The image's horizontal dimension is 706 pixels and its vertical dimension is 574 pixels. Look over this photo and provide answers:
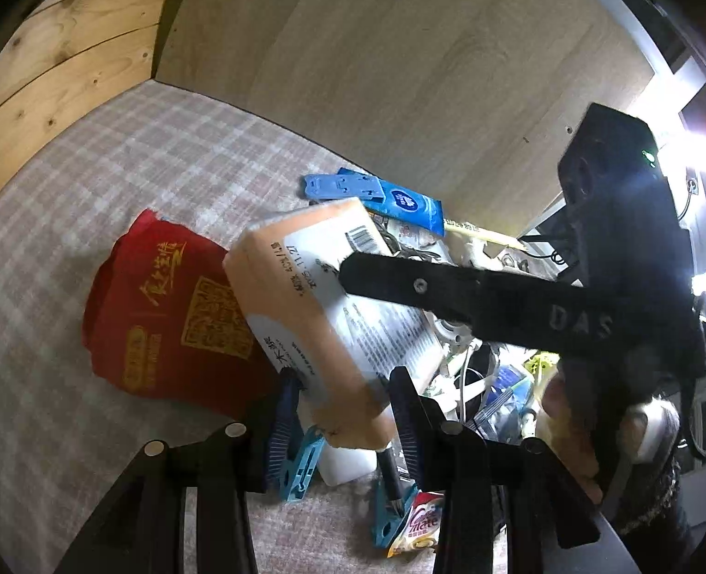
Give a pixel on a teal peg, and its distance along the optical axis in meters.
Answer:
(300,468), 0.132 meters

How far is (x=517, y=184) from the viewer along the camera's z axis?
28.4 centimetres

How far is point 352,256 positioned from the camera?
118 mm

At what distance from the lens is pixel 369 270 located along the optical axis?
0.369 feet

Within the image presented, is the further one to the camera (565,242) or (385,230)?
(565,242)

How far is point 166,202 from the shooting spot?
18.8 centimetres

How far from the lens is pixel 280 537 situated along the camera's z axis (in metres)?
0.12

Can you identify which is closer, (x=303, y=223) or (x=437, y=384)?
(x=303, y=223)

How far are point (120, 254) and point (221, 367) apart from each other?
86 mm

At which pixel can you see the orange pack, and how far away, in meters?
(304, 301), 0.106 meters

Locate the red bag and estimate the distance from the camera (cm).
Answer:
(166, 320), 10.9 cm

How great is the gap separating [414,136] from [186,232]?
254 millimetres

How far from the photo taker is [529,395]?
0.22 meters

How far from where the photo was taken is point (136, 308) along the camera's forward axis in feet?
0.35

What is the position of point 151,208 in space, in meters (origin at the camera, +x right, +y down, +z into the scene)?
(-0.161, -0.066, 0.180)

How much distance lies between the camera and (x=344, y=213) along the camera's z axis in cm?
14.4

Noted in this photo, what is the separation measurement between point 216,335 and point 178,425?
73mm

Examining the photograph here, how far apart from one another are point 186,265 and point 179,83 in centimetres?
33.5

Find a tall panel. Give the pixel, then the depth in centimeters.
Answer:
(397, 80), 24.0 centimeters

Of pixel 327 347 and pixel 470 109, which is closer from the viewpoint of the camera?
pixel 327 347

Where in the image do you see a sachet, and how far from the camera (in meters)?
(420, 528), 0.147 meters

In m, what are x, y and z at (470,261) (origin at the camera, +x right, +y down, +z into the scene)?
(0.131, -0.029, 0.295)

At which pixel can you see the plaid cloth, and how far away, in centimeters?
(120, 172), 17.7 centimeters
